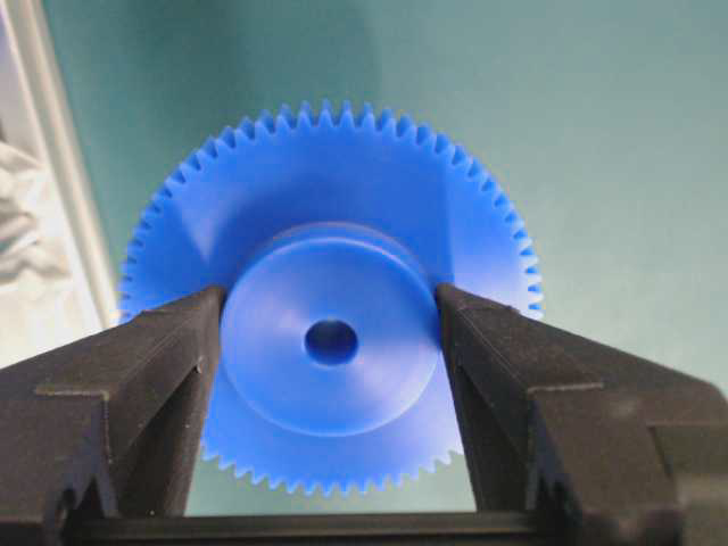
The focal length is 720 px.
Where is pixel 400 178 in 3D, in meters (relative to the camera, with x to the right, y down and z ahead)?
(0.011, -0.020, 0.164)

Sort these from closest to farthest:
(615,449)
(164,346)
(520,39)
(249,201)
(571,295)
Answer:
(615,449) → (164,346) → (249,201) → (520,39) → (571,295)

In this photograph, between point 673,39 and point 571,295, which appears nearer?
point 673,39

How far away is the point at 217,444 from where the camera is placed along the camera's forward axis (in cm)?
18.0

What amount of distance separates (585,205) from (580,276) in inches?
1.13

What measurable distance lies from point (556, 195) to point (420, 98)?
63 mm

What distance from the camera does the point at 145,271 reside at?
17.0 cm

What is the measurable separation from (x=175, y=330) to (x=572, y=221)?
18.6 cm

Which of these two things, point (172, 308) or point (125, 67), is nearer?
point (172, 308)

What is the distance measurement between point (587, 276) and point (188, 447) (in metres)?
0.189

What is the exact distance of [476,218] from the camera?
0.549 feet

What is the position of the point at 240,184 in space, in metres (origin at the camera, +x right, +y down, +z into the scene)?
(-0.025, -0.019, 0.163)

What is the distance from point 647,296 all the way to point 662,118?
69 mm

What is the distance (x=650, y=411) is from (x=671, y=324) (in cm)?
21.6

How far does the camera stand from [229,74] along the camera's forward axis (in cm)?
25.1

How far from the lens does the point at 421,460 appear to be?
7.07 inches

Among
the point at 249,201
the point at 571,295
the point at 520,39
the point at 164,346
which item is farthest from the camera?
the point at 571,295

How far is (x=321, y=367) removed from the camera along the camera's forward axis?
6.31 inches

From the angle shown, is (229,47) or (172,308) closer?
(172,308)

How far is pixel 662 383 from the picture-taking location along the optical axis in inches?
3.75

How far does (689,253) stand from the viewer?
0.905 ft

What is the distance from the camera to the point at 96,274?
0.854 ft

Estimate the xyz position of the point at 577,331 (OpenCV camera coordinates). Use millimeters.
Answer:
(90, 25, 288)
